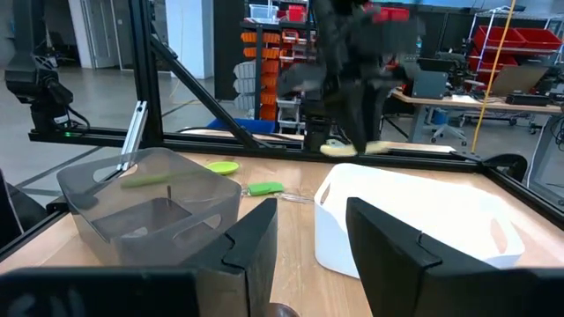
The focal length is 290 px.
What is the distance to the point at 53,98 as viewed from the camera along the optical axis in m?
0.602

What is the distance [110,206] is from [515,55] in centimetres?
470.8

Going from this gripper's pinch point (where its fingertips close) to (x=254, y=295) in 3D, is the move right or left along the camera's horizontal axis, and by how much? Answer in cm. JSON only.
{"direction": "left", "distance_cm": 1.7}

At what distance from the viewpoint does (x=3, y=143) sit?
2.666 metres

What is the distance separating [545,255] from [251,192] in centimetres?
41.3

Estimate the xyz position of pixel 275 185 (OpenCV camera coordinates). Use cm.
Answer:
(-1.4, 4.5, 49.8)

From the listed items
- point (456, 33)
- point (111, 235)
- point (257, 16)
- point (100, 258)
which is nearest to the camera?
point (100, 258)

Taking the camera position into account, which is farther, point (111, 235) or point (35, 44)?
point (35, 44)

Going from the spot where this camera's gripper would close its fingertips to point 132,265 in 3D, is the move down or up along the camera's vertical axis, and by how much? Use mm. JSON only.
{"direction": "down", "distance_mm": 73}

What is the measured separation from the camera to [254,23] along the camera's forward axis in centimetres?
225.3

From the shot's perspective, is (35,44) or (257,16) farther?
(257,16)

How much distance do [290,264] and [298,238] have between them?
0.165 ft

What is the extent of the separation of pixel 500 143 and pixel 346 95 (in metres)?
3.881

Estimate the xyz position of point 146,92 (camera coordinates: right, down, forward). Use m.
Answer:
(-0.280, -0.139, 0.580)

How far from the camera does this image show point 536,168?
241.0 cm

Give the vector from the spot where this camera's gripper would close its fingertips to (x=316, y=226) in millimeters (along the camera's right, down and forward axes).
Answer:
(27, 57, 210)

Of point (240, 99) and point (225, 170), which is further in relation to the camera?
point (240, 99)

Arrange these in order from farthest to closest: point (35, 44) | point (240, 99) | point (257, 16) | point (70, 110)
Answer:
point (240, 99), point (257, 16), point (70, 110), point (35, 44)

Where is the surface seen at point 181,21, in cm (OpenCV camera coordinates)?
(-153.1, -206.7, 422.8)

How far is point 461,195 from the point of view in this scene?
359 millimetres

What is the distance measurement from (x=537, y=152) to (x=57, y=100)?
3.192 metres

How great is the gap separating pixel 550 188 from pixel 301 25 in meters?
2.495

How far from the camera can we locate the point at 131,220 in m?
0.383

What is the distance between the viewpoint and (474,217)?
0.358 metres

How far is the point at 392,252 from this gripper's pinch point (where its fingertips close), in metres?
0.043

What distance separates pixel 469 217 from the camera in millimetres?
361

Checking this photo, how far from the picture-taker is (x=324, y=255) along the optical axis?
1.051 ft
